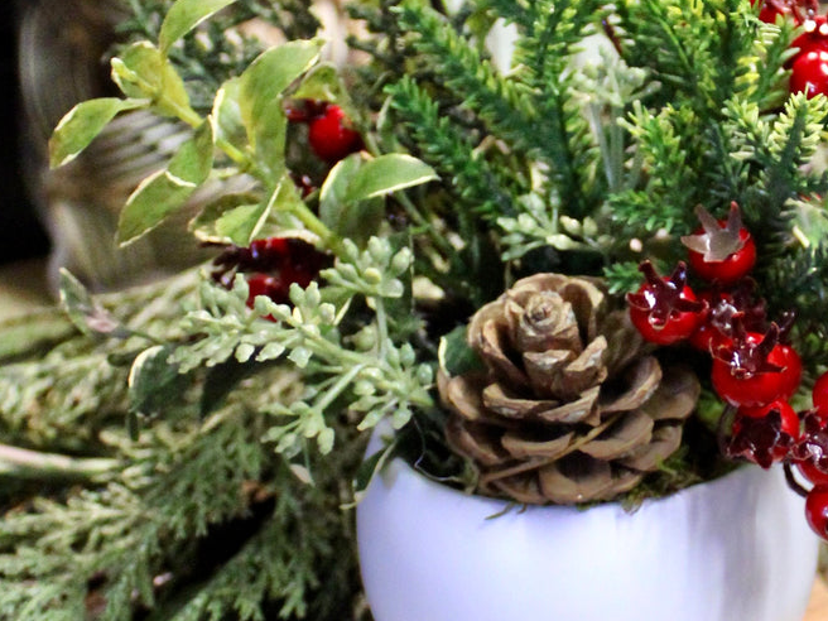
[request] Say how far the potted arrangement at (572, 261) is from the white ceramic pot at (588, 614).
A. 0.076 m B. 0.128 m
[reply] A
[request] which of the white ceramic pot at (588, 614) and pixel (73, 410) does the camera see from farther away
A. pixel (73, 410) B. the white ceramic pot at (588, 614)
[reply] A
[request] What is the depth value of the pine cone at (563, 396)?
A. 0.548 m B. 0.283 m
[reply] A
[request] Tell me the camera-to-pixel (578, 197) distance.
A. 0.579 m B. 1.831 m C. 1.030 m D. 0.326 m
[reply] A
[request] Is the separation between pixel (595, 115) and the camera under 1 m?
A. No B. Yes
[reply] B
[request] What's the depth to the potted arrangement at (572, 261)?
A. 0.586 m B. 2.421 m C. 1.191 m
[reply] A
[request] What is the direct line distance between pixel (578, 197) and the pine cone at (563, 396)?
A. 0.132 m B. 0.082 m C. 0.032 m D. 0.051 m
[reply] D
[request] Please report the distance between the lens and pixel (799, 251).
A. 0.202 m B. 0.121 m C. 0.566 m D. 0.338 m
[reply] C
